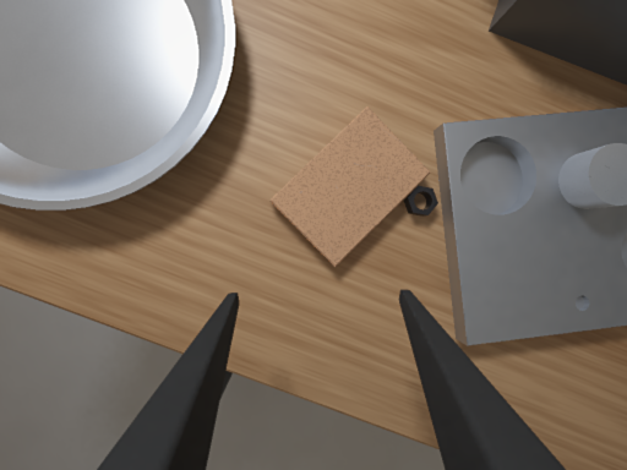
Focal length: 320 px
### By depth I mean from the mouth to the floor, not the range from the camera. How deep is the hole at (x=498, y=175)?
About 1.1cm.

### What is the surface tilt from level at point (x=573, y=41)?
About 90 degrees.

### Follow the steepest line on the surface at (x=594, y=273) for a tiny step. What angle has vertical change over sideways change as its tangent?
About 0 degrees.

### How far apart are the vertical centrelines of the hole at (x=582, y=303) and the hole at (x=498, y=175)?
About 8.9cm.

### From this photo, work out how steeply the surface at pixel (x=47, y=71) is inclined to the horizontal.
About 0 degrees.

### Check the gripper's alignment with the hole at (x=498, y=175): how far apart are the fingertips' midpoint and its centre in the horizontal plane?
About 12.2cm.

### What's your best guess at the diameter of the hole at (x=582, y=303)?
About 0.9cm.

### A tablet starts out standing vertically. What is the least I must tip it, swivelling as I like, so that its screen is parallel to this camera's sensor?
About 87 degrees.

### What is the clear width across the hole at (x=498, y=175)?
About 4.5cm.

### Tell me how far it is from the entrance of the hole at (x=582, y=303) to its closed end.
About 0.3cm.

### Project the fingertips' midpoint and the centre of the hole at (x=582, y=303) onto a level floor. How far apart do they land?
About 15.6cm.

